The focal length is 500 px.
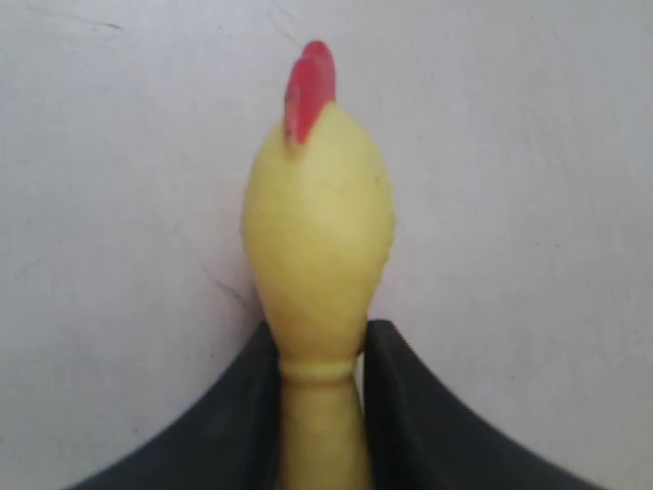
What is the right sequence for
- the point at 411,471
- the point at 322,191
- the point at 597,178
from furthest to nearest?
1. the point at 597,178
2. the point at 322,191
3. the point at 411,471

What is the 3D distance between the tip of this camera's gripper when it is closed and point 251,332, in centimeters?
2.7

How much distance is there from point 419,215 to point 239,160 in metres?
0.059

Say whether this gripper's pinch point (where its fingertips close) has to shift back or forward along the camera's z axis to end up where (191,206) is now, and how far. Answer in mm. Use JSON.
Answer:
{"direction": "forward", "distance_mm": 18}

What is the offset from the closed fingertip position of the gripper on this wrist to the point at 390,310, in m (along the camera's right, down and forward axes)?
(0.021, -0.005, 0.033)

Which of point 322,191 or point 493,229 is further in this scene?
point 493,229

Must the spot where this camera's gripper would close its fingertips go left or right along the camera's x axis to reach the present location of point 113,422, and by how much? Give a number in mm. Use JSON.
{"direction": "left", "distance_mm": 52}

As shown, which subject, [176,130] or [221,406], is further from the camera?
[176,130]

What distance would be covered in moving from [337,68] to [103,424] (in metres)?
0.118

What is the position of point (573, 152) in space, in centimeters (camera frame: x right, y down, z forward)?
(8.9, -2.5, 18.1)

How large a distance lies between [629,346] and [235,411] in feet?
0.513

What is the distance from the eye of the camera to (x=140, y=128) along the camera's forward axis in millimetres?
137

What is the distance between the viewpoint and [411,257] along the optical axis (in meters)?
0.158

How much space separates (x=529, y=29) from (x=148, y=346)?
0.165 metres

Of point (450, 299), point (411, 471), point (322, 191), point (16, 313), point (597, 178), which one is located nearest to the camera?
point (411, 471)

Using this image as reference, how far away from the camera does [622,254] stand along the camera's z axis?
0.182 m

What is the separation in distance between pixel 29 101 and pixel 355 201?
0.314 feet

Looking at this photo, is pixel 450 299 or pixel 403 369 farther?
pixel 450 299

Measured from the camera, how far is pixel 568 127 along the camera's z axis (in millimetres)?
182

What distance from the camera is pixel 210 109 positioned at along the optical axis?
143 mm

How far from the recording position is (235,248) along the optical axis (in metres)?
0.140

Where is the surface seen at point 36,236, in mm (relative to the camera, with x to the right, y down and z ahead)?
(-72, 3, 127)

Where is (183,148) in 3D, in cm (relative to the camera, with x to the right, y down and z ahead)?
(-3.9, -2.1, 13.9)

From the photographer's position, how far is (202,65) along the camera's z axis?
0.473ft

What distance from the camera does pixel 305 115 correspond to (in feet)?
0.288

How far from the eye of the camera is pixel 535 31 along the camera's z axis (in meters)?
0.183

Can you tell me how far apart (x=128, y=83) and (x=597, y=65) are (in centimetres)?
16.5
